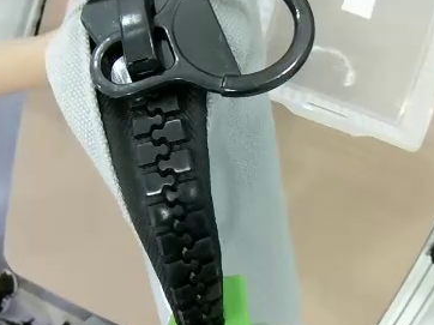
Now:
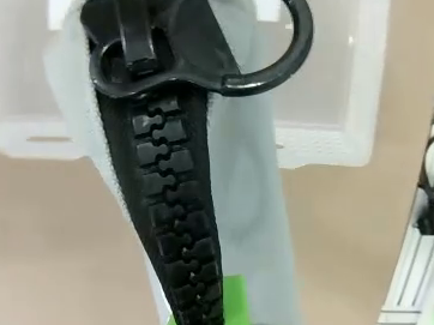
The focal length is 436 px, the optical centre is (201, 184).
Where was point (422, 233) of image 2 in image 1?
[433, 261]
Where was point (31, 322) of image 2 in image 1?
[49, 232]
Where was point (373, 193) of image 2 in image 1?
[406, 193]
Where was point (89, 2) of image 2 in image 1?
on the gripper
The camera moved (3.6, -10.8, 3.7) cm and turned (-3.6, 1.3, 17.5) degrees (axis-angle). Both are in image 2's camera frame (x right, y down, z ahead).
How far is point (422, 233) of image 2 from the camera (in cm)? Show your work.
In image 1: (433, 261)
Lens distortion: too large to triangulate
Depth by eye ≈ 61.5 cm
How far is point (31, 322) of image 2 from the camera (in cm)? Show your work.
In image 1: (49, 232)
Lens distortion: too large to triangulate
Depth by eye ≈ 61.6 cm
